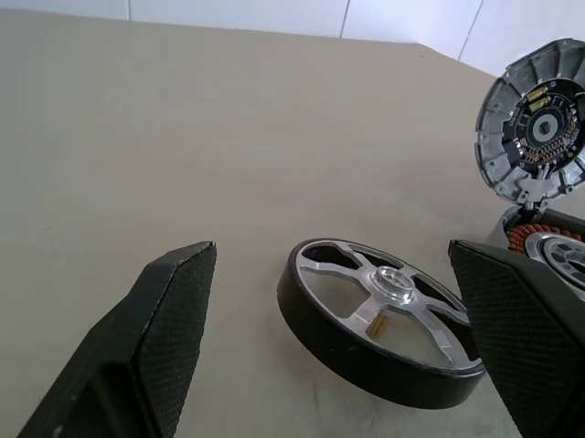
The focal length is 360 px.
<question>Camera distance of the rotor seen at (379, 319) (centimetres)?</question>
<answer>About 12.8 cm.</answer>
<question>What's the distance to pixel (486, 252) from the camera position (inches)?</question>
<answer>About 3.3 in.</answer>
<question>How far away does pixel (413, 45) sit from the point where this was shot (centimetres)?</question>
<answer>About 77.8 cm.</answer>
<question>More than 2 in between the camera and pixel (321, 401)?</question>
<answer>Yes.</answer>
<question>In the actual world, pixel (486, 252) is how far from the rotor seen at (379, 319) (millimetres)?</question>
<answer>About 54 mm.</answer>
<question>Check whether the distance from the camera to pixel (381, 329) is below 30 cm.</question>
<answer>Yes.</answer>
